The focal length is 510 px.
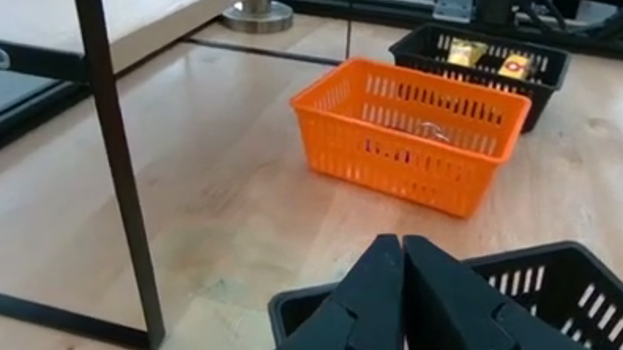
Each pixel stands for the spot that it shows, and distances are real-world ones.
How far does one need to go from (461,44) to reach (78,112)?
1.226 ft

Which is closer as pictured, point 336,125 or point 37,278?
point 37,278

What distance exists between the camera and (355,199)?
0.366 meters

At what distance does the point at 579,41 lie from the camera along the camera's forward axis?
0.657 meters

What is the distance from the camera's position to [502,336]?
0.063 m

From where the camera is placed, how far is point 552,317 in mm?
255

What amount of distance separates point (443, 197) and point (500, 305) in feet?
0.923

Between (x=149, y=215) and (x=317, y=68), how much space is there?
289mm

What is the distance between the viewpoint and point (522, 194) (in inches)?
14.85

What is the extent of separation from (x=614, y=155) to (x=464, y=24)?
0.340 meters

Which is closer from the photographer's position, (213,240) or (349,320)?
(349,320)

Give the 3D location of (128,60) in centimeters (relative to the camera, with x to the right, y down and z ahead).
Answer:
(-6.9, -4.4, 19.9)

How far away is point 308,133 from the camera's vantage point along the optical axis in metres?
0.372

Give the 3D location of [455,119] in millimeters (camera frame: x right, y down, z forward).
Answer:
(120, -47, 418)

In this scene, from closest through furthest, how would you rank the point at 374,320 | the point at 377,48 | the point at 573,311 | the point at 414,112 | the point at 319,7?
the point at 374,320 < the point at 573,311 < the point at 414,112 < the point at 377,48 < the point at 319,7

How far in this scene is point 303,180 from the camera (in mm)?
386

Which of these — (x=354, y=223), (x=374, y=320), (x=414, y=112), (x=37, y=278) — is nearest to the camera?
(x=374, y=320)

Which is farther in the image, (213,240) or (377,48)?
(377,48)

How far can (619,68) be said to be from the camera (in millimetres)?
614

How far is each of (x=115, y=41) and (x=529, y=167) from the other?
1.098 feet

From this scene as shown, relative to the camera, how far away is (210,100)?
494 millimetres

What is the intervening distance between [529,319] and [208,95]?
0.466 metres

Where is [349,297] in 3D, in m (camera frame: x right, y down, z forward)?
(0.006, 0.018, 0.075)
